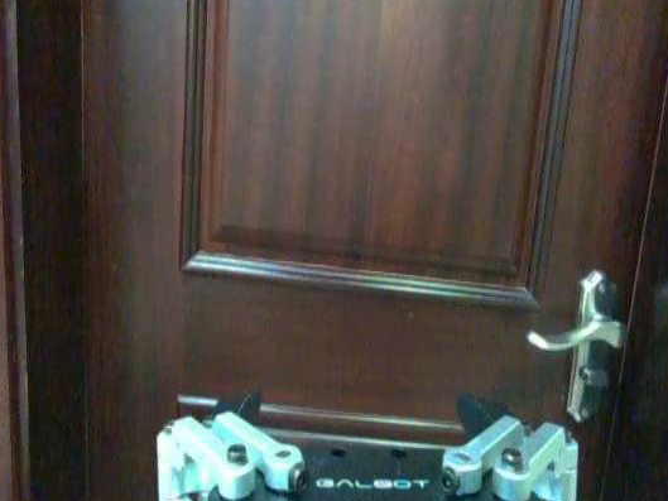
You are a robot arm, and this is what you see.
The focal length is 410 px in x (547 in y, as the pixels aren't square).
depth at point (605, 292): 49 centimeters.
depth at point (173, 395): 51 centimeters.
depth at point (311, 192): 49 centimeters.
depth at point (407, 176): 49 centimeters.
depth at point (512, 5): 47 centimeters.
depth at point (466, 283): 50 centimeters.
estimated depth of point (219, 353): 51 centimeters.
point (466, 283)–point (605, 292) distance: 17 centimeters.
